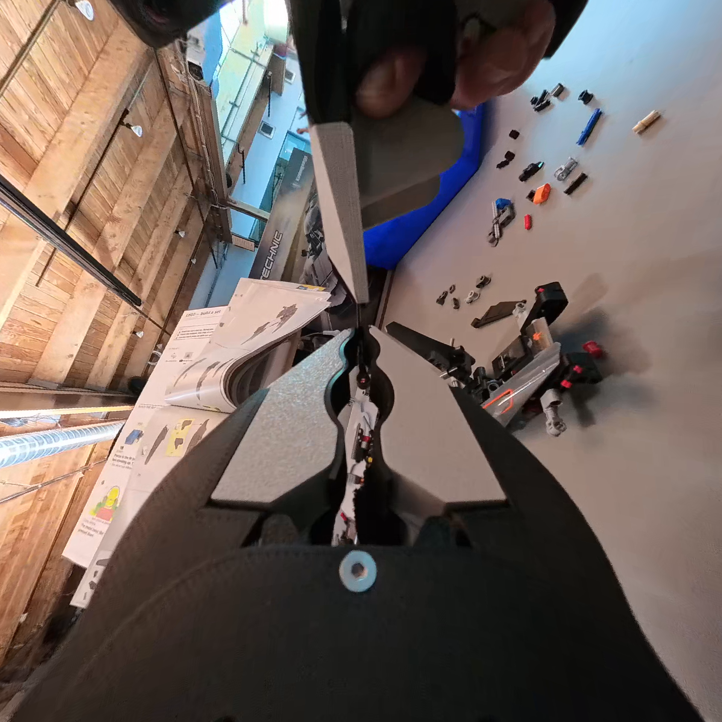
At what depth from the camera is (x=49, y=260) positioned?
3.322 metres

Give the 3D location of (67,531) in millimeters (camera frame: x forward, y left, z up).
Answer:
(4881, 4735, -2754)

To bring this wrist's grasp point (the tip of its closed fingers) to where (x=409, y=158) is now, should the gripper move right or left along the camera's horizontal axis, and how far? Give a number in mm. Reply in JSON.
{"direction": "right", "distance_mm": 19}

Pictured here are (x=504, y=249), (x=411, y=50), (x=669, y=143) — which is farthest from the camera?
(x=504, y=249)

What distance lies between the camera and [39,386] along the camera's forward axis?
366.1 cm

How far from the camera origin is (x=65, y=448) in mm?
3280

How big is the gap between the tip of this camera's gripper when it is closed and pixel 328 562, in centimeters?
11.3

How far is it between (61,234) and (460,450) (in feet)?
13.356

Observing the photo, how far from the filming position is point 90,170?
3438mm

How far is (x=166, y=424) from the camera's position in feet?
1.435

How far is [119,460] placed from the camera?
488mm

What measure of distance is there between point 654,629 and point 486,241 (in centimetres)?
32.0

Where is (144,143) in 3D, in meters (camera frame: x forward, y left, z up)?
(4.183, 2.989, 2.999)

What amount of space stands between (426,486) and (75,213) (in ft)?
16.584

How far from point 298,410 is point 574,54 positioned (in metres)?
0.428

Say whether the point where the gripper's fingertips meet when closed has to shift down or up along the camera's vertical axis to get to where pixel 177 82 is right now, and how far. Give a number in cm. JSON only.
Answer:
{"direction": "up", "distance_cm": 375.8}

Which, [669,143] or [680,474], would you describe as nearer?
[680,474]

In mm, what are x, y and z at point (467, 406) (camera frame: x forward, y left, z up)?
(88, -31, -13)

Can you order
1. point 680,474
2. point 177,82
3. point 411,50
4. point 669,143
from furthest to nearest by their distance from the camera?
point 177,82 → point 669,143 → point 680,474 → point 411,50

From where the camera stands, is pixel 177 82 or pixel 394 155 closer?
pixel 394 155

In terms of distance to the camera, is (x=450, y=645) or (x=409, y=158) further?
(x=409, y=158)

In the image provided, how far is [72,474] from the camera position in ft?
13.657

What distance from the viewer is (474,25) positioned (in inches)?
4.53

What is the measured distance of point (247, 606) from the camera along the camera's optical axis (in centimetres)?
4.5

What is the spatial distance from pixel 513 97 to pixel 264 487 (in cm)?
51.2

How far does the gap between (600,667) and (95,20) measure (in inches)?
203.17

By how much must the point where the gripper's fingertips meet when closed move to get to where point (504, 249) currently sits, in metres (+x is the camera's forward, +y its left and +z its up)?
(0.150, -0.142, 0.095)
